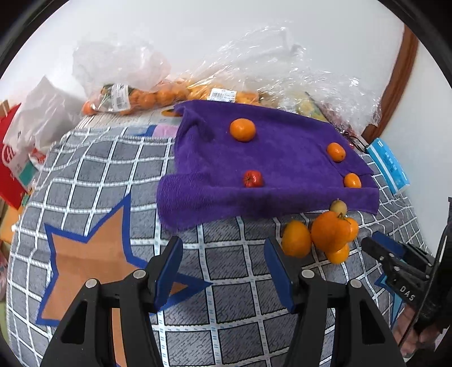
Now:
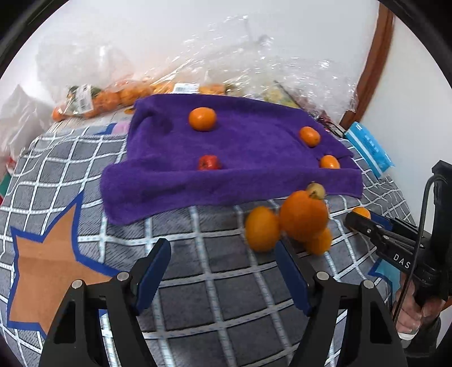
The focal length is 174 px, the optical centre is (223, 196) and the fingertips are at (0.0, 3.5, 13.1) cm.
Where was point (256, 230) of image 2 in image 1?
[291, 240]
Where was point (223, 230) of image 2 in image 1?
[264, 239]
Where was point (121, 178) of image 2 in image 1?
[178, 191]
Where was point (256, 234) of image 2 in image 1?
[291, 244]
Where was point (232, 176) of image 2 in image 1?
[277, 194]
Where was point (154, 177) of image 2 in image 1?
[211, 191]
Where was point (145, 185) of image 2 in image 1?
[202, 198]
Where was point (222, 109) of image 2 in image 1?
[259, 120]
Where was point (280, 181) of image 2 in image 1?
[311, 199]
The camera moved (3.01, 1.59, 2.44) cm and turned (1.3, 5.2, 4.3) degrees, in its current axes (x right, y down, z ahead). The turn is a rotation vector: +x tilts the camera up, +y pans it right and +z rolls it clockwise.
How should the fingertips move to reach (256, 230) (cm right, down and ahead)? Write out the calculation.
Match in image 1: (291, 240)
Lens distortion: too large to triangulate
Estimated depth ≈ 13.7 cm
Right of the camera = (x - centre x) × depth / focal length = (256 - 223) × 13.7 / 174 = 2.6 cm
Down from the camera = (y - centre y) × depth / focal length = (230 - 196) × 13.7 / 174 = 2.7 cm
Offset = (right, down, depth) - fingertips = (2.6, 2.7, 13.7) - (0.0, 3.5, 13.1) = (2.6, -0.8, 0.6) cm
Would closing now pinch that exact spot? maybe
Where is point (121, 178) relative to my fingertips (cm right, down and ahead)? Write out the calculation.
Match in image 1: (178, 191)
Lens distortion: too large to triangulate
Estimated depth ≈ 12.2 cm
Right of the camera ≈ -8.2 cm
Down from the camera ≈ -1.4 cm
Offset = (right, down, depth) - fingertips = (-8.2, -1.4, 12.2) - (0.0, 3.5, 13.1) = (-8.2, -4.9, -0.9) cm
Would closing now pinch that exact spot? no
